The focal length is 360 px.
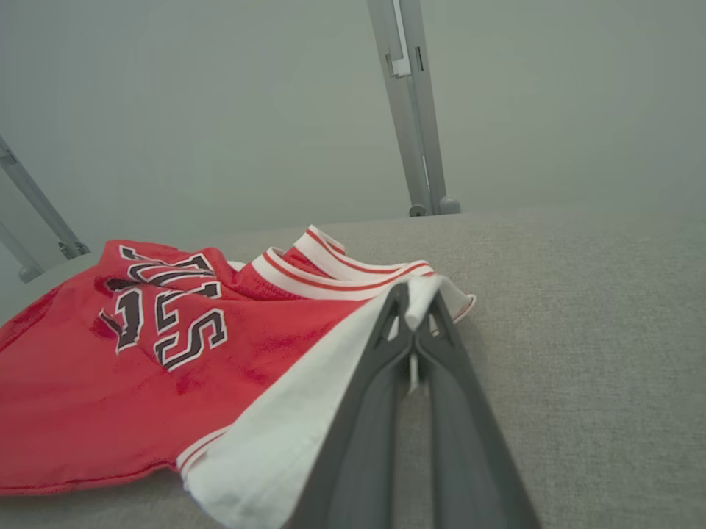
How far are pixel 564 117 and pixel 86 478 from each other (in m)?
0.69

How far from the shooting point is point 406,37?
554mm

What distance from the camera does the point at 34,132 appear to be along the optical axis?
90.9cm

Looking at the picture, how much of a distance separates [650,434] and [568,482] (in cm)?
4.6

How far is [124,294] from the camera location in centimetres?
28.6

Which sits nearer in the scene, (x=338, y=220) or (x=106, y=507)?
(x=106, y=507)

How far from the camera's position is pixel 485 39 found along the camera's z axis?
0.52 meters

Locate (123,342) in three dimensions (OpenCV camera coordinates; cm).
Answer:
(-18.1, 6.2, 31.0)

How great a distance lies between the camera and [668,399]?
0.16m

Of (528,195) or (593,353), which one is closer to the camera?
(593,353)

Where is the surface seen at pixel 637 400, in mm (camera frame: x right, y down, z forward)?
(142, 68, 164)

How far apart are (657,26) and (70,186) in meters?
1.25

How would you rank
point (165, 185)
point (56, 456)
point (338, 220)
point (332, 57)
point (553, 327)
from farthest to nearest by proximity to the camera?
1. point (165, 185)
2. point (338, 220)
3. point (332, 57)
4. point (56, 456)
5. point (553, 327)

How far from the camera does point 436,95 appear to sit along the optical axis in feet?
1.94

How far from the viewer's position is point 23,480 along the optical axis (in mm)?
227

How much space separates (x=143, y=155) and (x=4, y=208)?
16.72 inches

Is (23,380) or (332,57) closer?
(23,380)

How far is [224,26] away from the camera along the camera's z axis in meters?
0.63

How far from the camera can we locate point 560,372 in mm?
188

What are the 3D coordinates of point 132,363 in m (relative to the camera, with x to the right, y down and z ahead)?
(-0.167, 0.075, 0.294)

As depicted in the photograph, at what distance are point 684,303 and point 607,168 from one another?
18.65 inches

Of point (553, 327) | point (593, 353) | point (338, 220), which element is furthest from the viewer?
point (338, 220)

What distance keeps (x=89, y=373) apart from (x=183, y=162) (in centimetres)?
62.5
